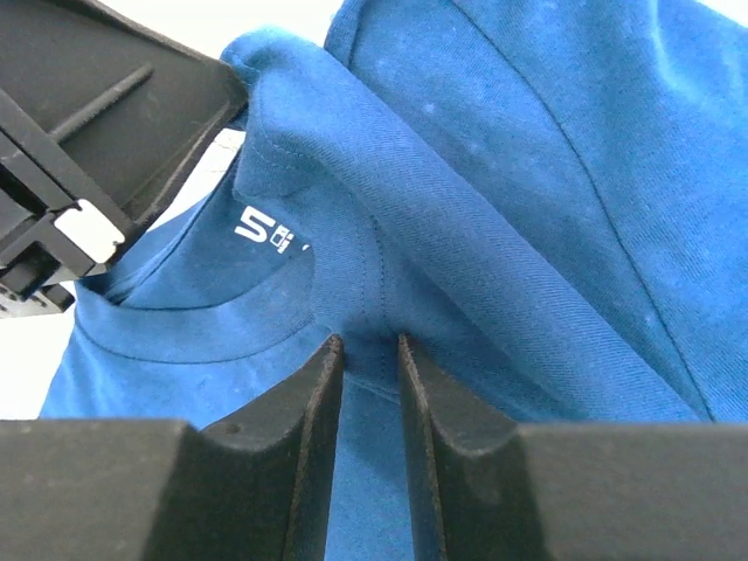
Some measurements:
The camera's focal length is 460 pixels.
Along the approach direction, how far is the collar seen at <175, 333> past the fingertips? Approx. 0.9 centimetres
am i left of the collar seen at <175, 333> No
